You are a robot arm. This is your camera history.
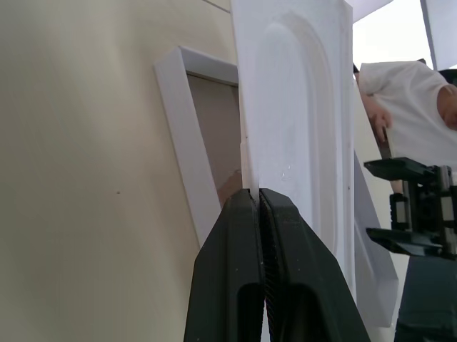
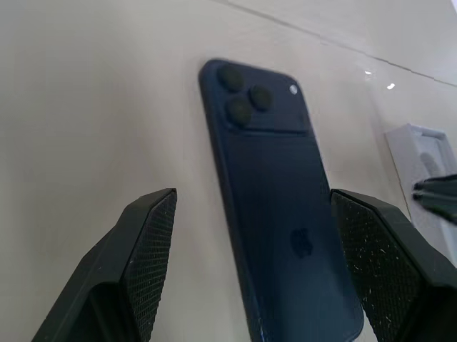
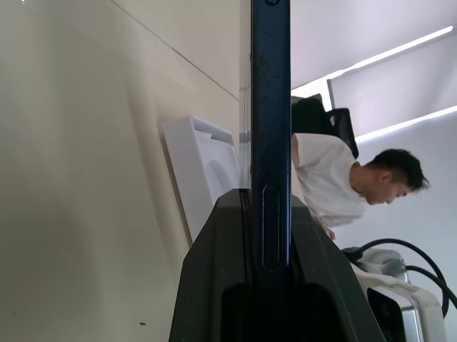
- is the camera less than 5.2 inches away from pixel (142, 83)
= nope
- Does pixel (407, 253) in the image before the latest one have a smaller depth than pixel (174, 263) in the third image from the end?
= yep
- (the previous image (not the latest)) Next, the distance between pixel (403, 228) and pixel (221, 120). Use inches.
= 4.3
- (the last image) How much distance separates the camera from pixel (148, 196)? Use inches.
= 6.9
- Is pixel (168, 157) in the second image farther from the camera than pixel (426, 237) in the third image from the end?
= nope
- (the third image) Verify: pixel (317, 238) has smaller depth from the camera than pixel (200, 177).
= yep
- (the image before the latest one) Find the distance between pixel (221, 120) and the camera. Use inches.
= 6.2
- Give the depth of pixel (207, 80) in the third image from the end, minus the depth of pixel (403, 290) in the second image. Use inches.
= 6.4
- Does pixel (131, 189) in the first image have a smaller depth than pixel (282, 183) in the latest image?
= nope
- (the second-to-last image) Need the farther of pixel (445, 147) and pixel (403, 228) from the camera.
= pixel (445, 147)
